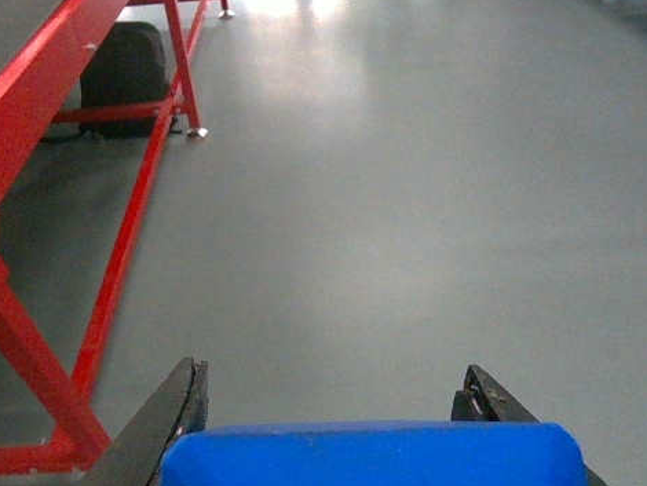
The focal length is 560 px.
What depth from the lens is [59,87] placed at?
2.915ft

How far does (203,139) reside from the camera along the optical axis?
7.142ft

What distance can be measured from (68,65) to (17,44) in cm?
9.7

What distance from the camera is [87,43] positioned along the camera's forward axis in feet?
3.349

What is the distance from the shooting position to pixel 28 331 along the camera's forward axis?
733mm

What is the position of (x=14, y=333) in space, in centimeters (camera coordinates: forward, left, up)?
(69.7, 40.2, -11.8)

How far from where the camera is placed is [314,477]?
58 millimetres

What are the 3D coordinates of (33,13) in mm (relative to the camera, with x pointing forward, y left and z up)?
(946, 512, 407)

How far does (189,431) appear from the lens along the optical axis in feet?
0.254

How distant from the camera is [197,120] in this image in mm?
2130

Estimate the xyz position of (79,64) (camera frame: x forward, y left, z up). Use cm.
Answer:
(97.2, 44.1, 32.3)

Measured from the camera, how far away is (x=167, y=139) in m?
2.185

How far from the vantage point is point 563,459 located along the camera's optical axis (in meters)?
0.062
